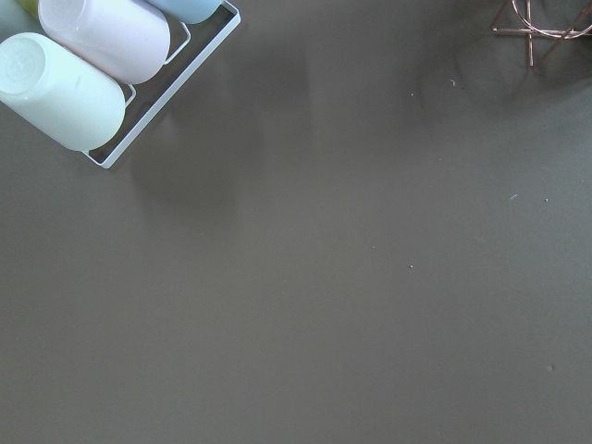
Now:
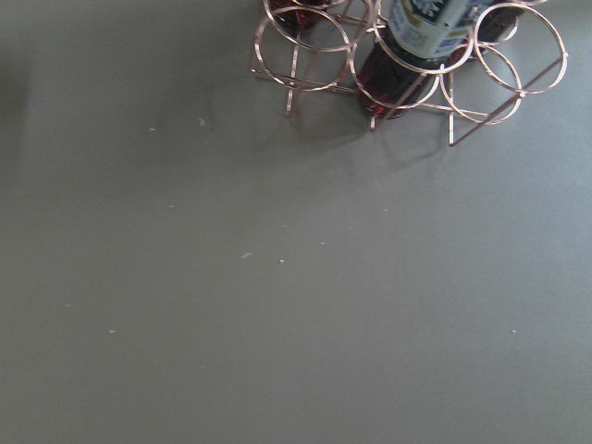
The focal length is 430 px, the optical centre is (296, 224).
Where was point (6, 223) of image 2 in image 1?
[311, 185]
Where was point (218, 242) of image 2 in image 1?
[485, 187]
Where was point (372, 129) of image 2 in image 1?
out of view
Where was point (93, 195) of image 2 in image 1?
[374, 156]
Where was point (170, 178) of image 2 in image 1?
[435, 135]
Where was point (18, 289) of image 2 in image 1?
[330, 237]
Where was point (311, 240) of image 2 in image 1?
[570, 179]
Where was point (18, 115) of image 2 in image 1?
[305, 97]
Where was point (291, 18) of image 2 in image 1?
out of view
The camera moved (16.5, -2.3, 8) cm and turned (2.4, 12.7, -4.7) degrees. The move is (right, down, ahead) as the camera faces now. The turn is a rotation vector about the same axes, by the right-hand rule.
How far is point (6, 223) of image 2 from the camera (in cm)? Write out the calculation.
In image 1: (311, 185)
Lens distortion: small
Corrected for the turn = (311, 185) rotated by (-2.4, -12.7, 4.7) degrees = (217, 200)
Parallax in x = 217 - 6 = 211 px
Pixels from centre = 217 - 296 = -79 px
Depth = (focal length * move right - pixels from centre * move ahead) / parallax = (430 * 16.5 - (-79) * 8) / 211 = (7095 - (-632)) / 211 = 7727 / 211 = 36.6 cm
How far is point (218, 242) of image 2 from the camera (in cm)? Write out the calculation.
In image 1: (485, 187)
Lens distortion: small
Corrected for the turn = (485, 187) rotated by (-2.4, -12.7, 4.7) degrees = (381, 218)
Parallax in x = 381 - 218 = 163 px
Pixels from centre = 381 - 296 = 85 px
Depth = (focal length * move right - pixels from centre * move ahead) / parallax = (430 * 16.5 - 85 * 8) / 163 = (7095 - 680) / 163 = 6415 / 163 = 39.4 cm
